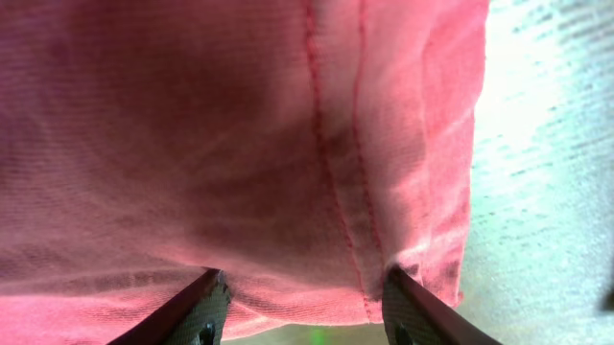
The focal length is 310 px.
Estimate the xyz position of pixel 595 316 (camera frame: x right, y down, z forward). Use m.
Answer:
(0.133, 0.066, 0.141)

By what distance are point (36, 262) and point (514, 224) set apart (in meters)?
0.134

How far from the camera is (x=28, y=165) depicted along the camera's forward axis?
6.4 cm

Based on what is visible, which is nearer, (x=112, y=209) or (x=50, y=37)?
(x=50, y=37)

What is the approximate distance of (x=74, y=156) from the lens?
63 mm

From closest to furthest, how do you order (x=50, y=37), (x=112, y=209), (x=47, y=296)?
(x=50, y=37), (x=112, y=209), (x=47, y=296)

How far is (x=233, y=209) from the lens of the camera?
75 millimetres

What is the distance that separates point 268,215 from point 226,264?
0.081 feet

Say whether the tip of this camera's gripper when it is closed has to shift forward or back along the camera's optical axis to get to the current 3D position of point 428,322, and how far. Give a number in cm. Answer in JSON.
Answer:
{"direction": "back", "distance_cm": 3.1}

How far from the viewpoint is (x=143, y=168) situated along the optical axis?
6.6 cm

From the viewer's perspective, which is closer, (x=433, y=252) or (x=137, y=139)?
(x=137, y=139)

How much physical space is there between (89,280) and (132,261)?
0.019 metres

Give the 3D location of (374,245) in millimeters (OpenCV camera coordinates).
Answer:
(19, 20, 85)

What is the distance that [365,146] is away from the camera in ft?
0.211

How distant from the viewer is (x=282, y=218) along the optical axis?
0.077 metres

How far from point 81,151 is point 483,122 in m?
0.082

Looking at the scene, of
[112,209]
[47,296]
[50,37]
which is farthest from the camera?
[47,296]

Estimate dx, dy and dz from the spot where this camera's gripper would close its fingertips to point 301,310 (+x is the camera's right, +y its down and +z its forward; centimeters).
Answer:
(-0.1, 1.3, 1.3)

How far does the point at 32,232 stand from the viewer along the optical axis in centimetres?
7.6

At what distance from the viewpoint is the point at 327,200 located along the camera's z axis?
0.244 feet

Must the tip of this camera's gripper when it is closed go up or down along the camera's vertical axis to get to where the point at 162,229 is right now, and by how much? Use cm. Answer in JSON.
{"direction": "up", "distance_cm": 2.0}

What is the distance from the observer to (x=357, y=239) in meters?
0.083

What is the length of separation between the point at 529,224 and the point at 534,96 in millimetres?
46

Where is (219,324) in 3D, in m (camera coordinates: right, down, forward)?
(-0.025, 0.045, 0.091)

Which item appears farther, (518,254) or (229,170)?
(518,254)

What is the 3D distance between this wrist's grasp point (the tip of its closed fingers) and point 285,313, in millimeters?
20

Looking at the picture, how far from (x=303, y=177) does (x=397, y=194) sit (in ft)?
0.074
